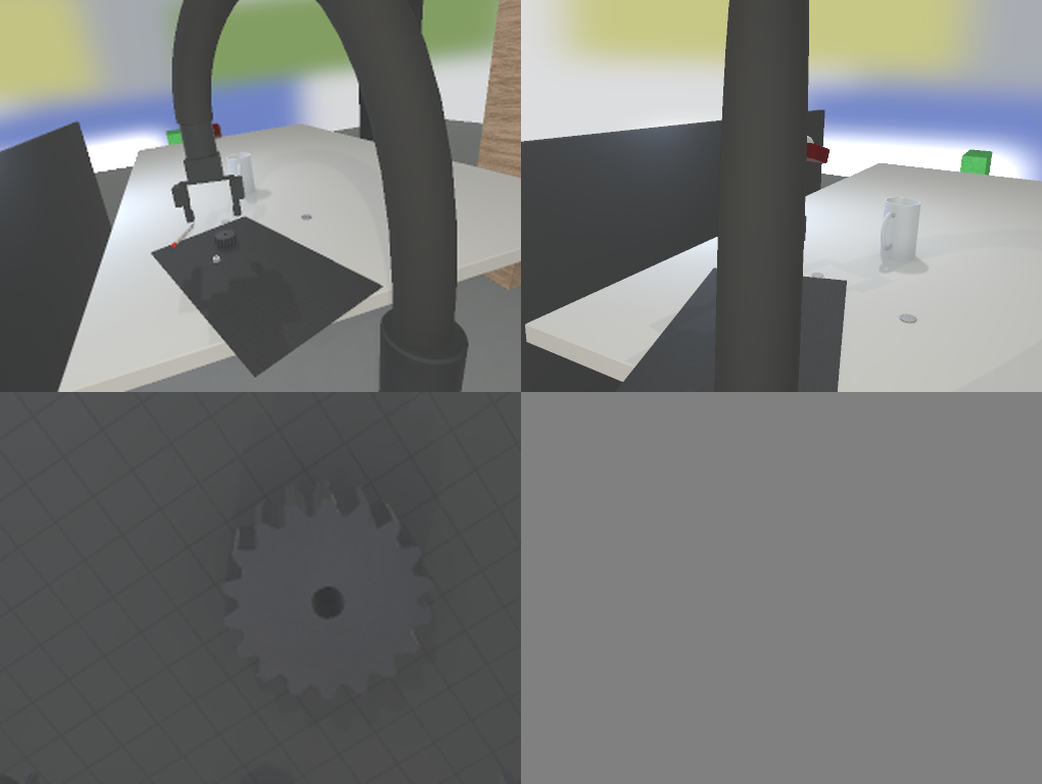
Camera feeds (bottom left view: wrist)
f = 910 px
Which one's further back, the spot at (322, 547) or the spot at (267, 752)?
As for the spot at (322, 547) and the spot at (267, 752), the farther away is the spot at (267, 752).

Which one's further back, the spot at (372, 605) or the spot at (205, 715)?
As for the spot at (372, 605) and the spot at (205, 715), the farther away is the spot at (205, 715).

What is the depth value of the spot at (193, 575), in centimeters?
From the lens, the spot at (193, 575) is about 21.5 centimeters away.

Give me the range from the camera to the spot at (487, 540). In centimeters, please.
The z-distance from the camera to the spot at (487, 540) is 21.1 centimeters.

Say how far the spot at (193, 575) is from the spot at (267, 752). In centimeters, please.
Going straight from the spot at (193, 575) to the spot at (267, 752) covers 4.9 centimeters.

